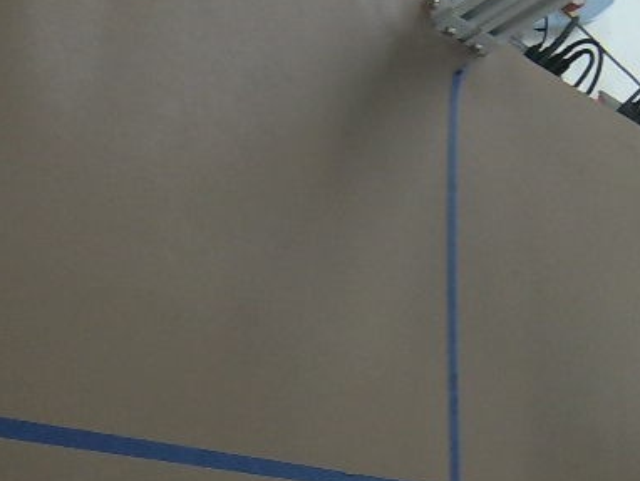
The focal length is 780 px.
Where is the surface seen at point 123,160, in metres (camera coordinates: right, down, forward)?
(-0.115, -0.047, 0.454)

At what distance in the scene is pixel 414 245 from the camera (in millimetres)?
585

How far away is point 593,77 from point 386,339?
58.4 cm

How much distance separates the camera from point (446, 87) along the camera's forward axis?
65.6 centimetres

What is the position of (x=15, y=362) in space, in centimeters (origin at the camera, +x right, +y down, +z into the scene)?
(-15.5, 6.2, 38.4)

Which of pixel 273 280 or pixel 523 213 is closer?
pixel 273 280

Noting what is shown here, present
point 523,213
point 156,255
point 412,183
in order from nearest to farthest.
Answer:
point 156,255, point 412,183, point 523,213

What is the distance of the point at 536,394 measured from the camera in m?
0.63

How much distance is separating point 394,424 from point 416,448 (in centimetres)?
2.4

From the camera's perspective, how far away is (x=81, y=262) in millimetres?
421

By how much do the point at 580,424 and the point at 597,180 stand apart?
240mm

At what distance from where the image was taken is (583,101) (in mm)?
780

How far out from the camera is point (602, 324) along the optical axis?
2.321ft

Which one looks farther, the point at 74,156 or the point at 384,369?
the point at 384,369

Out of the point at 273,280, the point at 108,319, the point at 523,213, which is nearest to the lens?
the point at 108,319

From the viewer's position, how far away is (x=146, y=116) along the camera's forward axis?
0.47 m

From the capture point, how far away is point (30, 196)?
41.3cm

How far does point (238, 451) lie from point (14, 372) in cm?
13.9

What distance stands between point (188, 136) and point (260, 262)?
0.09 m

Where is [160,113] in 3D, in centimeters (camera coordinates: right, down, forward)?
(-9.8, -7.8, 47.8)

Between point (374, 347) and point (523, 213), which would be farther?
point (523, 213)

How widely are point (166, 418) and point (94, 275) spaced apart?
0.09 metres

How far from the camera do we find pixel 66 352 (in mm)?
402
